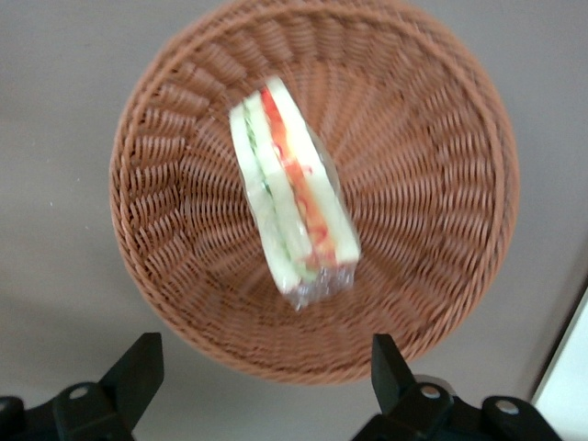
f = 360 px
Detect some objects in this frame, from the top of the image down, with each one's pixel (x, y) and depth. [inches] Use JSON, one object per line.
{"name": "brown wicker basket", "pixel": [419, 138], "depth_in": 10.9}
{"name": "wrapped sandwich", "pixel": [310, 243], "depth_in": 7.4}

